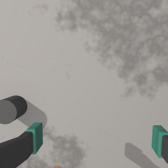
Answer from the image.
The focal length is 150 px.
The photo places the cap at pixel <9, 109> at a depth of 20.5 cm.
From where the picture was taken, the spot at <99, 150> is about 23.7 cm away.
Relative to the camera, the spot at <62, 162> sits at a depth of 24.3 cm.
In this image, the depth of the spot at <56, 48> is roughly 22.5 cm.
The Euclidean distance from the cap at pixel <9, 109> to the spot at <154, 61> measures 21.0 cm.
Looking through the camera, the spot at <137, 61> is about 21.9 cm away.
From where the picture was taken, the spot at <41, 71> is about 23.0 cm away.
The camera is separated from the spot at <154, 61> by 21.7 cm.
